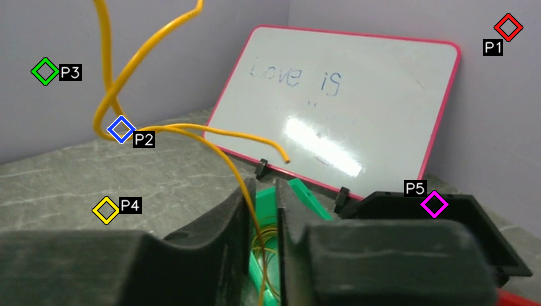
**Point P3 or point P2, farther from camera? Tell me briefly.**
Looks like point P2.

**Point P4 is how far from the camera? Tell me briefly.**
The depth is 44.4 cm.

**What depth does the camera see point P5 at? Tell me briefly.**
The depth is 39.1 cm.

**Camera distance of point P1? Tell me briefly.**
I'd estimate 39.1 cm.

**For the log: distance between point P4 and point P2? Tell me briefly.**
25.9 cm

